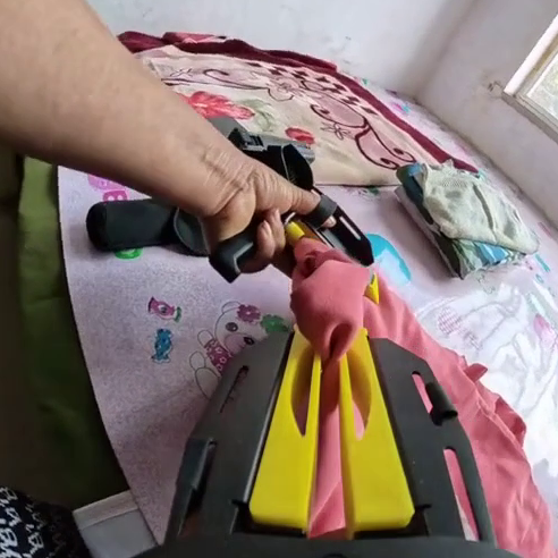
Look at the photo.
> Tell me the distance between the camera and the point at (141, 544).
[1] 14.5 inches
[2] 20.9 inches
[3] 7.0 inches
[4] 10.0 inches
4
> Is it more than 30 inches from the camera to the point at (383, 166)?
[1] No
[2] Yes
2
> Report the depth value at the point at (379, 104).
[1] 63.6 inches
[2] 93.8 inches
1
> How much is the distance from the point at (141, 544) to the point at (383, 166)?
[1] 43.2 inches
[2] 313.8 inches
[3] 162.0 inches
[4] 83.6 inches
1
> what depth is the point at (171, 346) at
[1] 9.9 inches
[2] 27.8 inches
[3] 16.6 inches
3
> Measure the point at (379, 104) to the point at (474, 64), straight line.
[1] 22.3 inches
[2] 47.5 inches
2
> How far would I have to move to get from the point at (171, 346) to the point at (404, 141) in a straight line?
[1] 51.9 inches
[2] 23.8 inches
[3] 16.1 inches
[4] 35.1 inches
1
